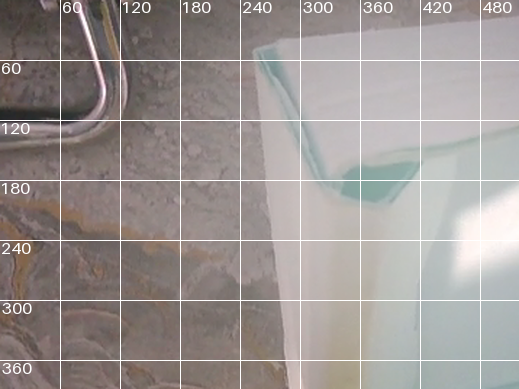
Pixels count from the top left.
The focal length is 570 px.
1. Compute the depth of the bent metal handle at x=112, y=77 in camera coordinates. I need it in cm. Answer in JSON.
{"answer_cm": 13.4}
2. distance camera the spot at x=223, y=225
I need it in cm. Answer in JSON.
{"answer_cm": 14.8}
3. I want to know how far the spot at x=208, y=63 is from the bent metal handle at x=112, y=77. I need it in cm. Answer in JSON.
{"answer_cm": 2.9}
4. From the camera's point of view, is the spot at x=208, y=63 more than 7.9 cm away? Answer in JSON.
{"answer": true}
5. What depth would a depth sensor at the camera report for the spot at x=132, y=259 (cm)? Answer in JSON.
{"answer_cm": 14.6}
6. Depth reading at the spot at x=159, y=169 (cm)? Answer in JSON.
{"answer_cm": 14.9}
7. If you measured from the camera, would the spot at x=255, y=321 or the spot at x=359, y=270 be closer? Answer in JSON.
{"answer": "spot at x=359, y=270"}
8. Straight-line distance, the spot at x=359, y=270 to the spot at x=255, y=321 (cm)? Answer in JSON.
{"answer_cm": 8.7}
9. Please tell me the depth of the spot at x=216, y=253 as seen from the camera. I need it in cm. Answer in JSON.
{"answer_cm": 14.7}
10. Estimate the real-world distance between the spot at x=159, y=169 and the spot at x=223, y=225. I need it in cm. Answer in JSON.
{"answer_cm": 2.2}
